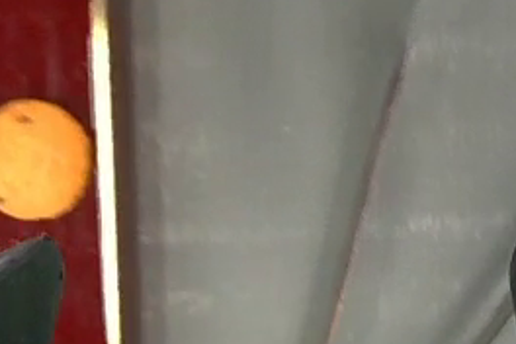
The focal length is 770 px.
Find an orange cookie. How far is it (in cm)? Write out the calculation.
Position in the image: (28, 151)
Edge pixels: (31, 100), (31, 219)
Apparent span = 219 - 100 = 119 px
Actual span: about 4.3 cm
Distance from the camera = focal length * actual span / apparent span = 770 * 4.3 / 119 = 27.8 cm
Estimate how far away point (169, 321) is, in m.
0.290
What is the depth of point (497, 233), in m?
0.281
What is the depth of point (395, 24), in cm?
26.6
